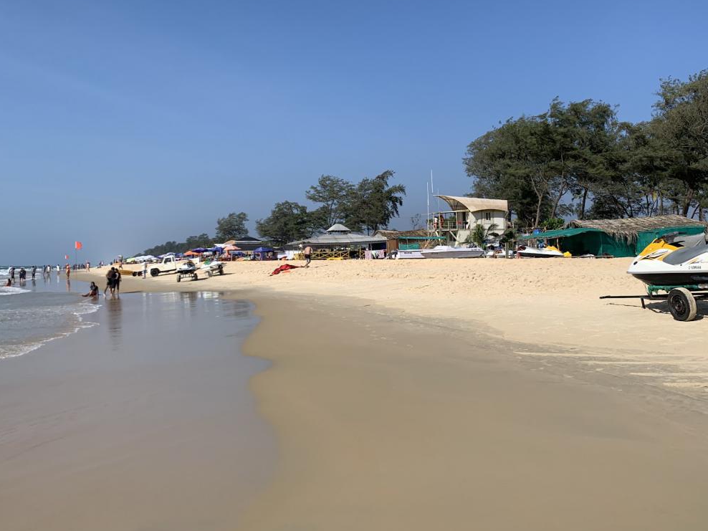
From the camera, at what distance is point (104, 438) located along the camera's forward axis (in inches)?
182

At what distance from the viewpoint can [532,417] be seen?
178 inches

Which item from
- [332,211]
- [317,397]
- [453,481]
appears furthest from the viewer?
[332,211]

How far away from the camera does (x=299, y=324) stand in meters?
12.3

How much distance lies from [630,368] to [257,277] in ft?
98.4

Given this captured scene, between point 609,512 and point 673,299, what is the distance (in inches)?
308

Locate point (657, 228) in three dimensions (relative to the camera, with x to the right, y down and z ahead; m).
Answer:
(21.55, -2.59, 32.03)

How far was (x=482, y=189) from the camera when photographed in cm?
6168

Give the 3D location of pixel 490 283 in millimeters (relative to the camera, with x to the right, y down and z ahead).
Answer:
(5122, 676, 17279)

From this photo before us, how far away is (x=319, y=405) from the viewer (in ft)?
17.7

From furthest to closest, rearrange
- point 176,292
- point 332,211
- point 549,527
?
point 332,211 → point 176,292 → point 549,527

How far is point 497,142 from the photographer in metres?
50.8

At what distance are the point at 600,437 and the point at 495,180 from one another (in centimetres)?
5917

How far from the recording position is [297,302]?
18.6 m

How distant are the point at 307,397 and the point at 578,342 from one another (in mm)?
4812

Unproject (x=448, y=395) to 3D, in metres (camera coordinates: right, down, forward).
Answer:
(1.11, 1.51, 5.40)

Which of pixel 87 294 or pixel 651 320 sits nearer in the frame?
pixel 651 320

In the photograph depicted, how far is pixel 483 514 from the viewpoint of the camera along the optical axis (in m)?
2.86

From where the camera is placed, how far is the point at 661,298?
32.6 feet

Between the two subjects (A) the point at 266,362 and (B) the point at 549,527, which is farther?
(A) the point at 266,362

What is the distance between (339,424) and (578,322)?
663cm

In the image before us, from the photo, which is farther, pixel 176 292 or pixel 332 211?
pixel 332 211

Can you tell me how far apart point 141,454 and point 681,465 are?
433cm
